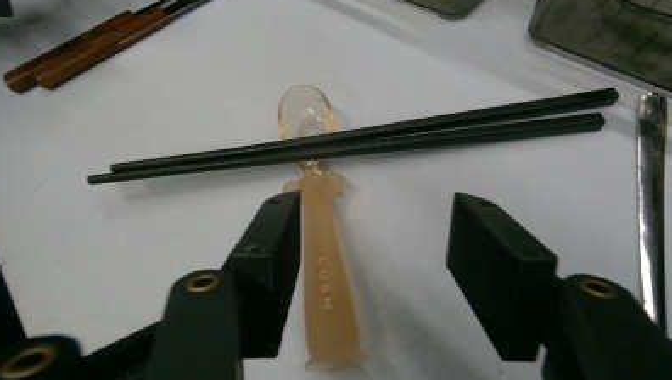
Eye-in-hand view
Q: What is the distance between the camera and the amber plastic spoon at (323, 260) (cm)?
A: 13.8
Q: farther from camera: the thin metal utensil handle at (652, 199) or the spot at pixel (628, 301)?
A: thin metal utensil handle at (652, 199)
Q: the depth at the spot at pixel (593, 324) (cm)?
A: 5.8
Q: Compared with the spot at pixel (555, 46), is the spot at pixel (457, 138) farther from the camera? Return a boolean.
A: False
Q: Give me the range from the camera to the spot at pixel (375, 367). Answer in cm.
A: 12.7
